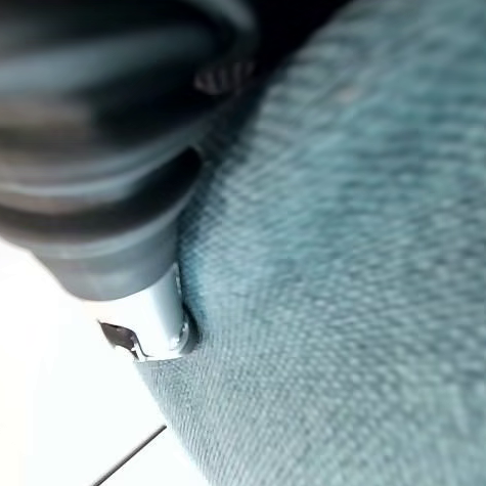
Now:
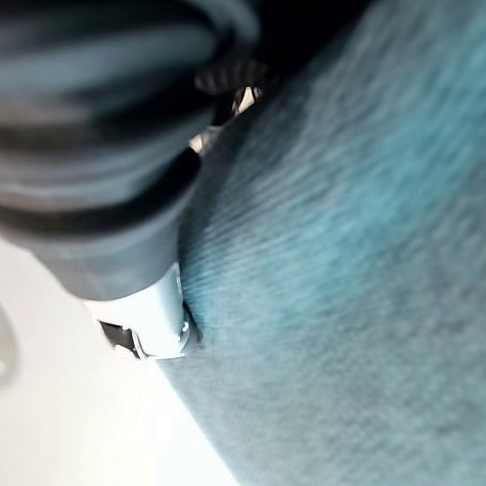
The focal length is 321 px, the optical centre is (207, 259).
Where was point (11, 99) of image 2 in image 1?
on the gripper
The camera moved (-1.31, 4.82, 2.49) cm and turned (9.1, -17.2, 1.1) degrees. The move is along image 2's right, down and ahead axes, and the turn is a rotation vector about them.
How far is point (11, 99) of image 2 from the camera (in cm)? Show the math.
In image 1: it moves with the camera, so can't triangulate
Depth ≈ 4.4 cm
